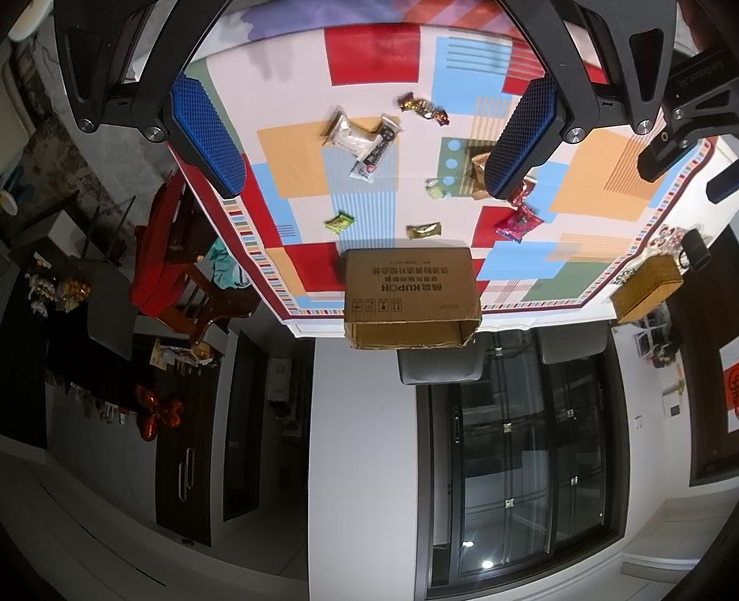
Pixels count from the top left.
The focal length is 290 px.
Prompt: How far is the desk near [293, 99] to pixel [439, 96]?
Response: 0.174 metres

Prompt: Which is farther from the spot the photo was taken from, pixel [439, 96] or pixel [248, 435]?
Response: pixel [248, 435]

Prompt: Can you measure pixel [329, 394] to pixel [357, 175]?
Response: 1.441 metres

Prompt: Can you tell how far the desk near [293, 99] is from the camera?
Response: 0.274 metres

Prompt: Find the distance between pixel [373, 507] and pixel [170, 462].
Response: 2.030 metres

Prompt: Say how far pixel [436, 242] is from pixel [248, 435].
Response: 3.457 metres

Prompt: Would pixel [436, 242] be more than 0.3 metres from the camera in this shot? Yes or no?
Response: yes

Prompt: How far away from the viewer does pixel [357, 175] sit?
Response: 0.386 metres

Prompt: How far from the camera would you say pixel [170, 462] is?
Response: 1.938 metres

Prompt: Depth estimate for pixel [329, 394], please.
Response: 1.613 metres

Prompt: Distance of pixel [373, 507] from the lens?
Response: 1.293 metres

